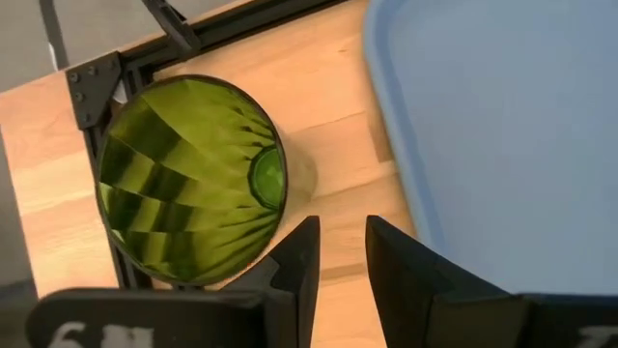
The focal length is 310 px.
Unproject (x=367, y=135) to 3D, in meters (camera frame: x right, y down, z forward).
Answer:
(0.048, -0.036, 0.271)

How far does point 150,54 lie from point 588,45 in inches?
14.47

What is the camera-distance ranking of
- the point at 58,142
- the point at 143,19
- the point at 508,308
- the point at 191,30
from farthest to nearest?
the point at 143,19 > the point at 58,142 > the point at 191,30 > the point at 508,308

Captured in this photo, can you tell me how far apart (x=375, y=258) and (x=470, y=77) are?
221 mm

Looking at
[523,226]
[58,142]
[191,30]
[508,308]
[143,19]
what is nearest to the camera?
[508,308]

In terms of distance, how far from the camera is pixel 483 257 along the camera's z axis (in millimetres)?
252

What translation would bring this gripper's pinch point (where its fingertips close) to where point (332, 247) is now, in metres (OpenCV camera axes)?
(0.009, 0.044, 0.168)

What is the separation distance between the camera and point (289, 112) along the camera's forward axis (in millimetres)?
283

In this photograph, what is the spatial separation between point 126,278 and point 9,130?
0.725ft

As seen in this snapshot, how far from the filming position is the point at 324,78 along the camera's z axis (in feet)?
0.91

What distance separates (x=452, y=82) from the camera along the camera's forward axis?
25.5 centimetres

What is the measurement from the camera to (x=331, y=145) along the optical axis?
27.7cm

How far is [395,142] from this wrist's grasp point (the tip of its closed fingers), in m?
0.16

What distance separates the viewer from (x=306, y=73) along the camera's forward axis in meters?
0.28

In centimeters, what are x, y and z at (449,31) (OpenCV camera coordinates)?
(11.3, -12.0, 25.5)

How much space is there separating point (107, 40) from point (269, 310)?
1.69 m

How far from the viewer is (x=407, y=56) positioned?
261 millimetres

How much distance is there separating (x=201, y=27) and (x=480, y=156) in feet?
0.87

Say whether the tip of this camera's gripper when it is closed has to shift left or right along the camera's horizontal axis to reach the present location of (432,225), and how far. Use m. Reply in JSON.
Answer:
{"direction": "right", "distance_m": 0.086}

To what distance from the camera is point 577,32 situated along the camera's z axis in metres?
0.24

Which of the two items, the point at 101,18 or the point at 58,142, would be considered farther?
the point at 101,18

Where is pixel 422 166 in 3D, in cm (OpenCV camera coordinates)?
(9.2, -0.9, 25.9)

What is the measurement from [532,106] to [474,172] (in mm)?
67

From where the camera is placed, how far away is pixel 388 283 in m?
0.08

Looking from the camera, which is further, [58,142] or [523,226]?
[58,142]

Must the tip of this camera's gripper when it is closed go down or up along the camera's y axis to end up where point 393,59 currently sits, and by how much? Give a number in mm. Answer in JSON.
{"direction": "up", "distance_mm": 118}
